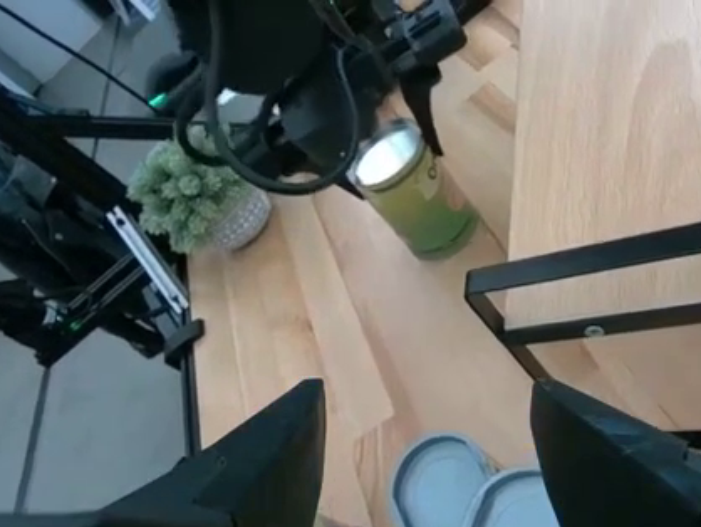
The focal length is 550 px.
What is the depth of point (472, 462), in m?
0.302
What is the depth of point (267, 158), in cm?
37.5
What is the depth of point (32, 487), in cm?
219.8
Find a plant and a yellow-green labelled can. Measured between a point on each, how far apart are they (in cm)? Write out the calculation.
Plant: at (185, 192), depth ≈ 56.8 cm
Yellow-green labelled can: at (398, 175), depth ≈ 39.8 cm
Gap in the image plane ≈ 22.0 cm
Depth gap = 56.8 − 39.8 = 17.0 cm
Straight-line distance = √(gap in the image plane² + depth gap²) = √(22.0² + 17.0²) = 27.8 cm
